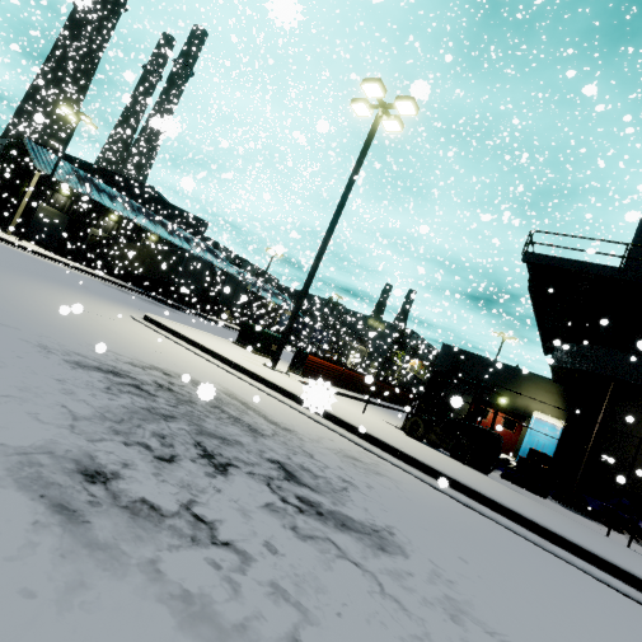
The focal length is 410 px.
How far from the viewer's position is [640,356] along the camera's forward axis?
49.4ft

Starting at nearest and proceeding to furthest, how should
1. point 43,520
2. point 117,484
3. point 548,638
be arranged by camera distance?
point 43,520, point 117,484, point 548,638

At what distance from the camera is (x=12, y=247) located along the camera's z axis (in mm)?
22350

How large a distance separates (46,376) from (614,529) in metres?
13.2

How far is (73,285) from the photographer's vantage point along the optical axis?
15660 mm

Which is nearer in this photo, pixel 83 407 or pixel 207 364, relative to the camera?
pixel 83 407

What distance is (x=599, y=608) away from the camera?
16.0 ft

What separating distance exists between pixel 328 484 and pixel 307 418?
3.86 m

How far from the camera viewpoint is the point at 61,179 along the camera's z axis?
3098 cm

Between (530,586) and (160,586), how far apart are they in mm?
4162

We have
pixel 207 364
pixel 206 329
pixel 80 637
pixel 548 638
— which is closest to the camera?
pixel 80 637

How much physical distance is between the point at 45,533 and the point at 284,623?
1345 millimetres

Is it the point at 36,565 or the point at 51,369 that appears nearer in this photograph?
the point at 36,565

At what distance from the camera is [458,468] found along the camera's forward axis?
9.12m

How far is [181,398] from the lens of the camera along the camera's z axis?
5.86m

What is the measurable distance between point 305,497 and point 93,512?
222cm

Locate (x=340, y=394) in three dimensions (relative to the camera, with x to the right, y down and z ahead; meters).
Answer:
(0.71, 2.93, 16.34)

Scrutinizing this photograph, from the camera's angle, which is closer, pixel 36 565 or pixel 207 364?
pixel 36 565

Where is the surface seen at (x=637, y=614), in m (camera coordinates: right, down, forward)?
(3.82, 3.56, 5.23)

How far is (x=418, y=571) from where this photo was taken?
363 centimetres

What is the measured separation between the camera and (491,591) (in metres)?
3.90

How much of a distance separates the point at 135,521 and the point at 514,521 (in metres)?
6.58

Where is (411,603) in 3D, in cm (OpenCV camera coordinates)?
(64, 204, 303)
